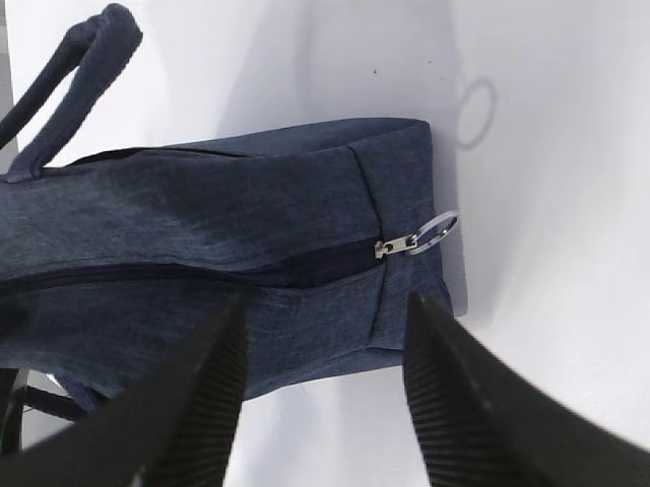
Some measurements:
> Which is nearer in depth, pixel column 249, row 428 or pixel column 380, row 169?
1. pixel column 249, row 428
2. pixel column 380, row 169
2
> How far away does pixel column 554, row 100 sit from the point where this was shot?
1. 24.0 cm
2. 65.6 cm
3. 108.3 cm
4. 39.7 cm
1
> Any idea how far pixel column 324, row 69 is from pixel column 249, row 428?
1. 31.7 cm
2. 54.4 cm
1
